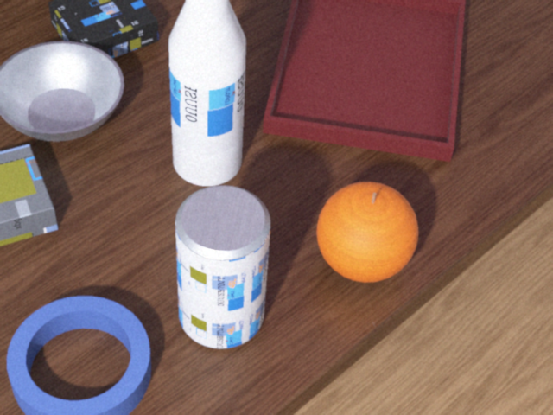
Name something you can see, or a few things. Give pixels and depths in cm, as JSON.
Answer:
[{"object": "box", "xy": [105, 24], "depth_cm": 99.5}]

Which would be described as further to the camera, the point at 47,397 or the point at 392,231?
the point at 392,231

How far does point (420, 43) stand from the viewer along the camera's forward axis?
1.04 m

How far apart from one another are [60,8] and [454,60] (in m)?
0.38

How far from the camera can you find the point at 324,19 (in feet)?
3.46

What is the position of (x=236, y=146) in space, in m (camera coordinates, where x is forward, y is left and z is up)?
(0.894, 0.034, 0.051)

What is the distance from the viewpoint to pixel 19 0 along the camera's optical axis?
3.454 ft

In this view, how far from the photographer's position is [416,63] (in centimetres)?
101.9

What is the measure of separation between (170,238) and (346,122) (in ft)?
0.67

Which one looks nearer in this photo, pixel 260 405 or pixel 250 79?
pixel 260 405

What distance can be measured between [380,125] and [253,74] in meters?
0.13

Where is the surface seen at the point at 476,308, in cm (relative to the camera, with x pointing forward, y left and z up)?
(162.2, -30.6, -15.4)

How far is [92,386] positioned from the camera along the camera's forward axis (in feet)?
2.58

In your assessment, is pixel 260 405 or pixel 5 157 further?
pixel 5 157

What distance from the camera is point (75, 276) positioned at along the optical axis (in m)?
0.85

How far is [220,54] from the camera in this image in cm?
80.3

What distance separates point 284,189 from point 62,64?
0.788ft

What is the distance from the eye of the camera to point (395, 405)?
1.51 metres
